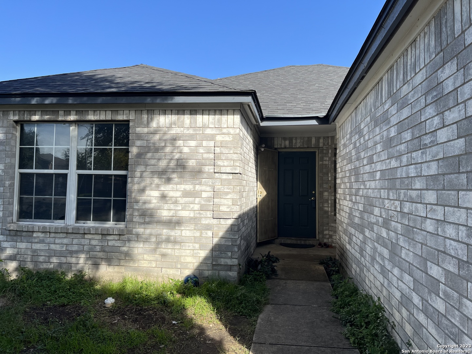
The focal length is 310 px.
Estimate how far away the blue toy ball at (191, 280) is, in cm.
466.8
